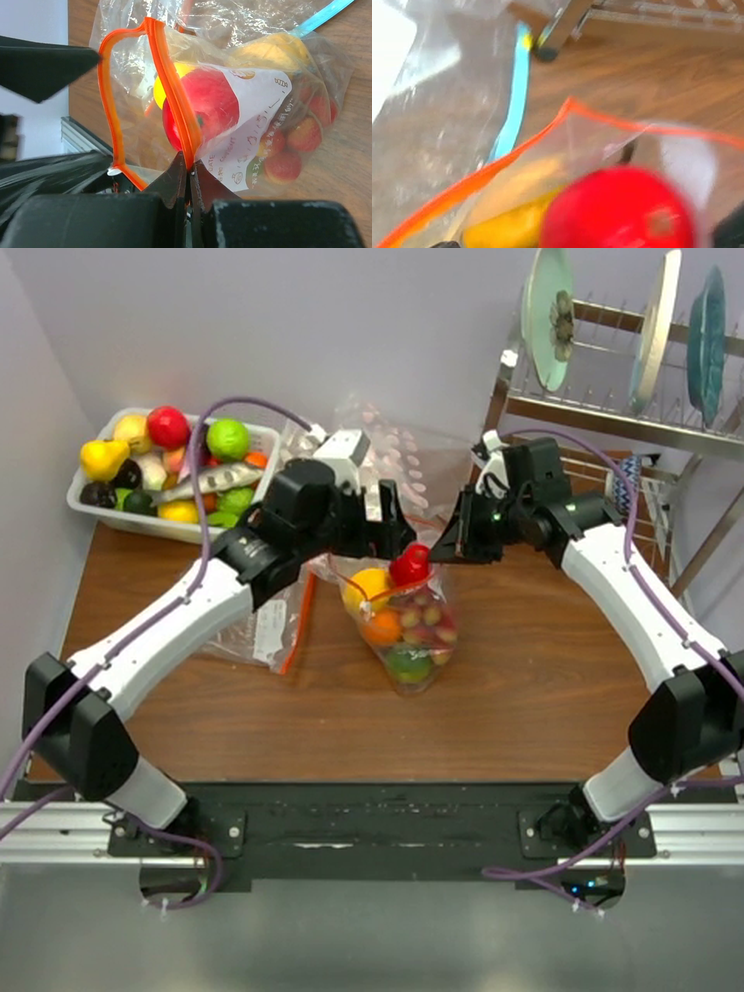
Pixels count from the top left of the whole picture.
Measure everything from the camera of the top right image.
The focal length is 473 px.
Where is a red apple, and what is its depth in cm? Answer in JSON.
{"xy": [616, 247], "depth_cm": 20.2}
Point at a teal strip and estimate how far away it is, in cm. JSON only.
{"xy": [516, 88], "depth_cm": 39.9}
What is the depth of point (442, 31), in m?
0.34
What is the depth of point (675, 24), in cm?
41.5
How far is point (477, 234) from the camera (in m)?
0.26
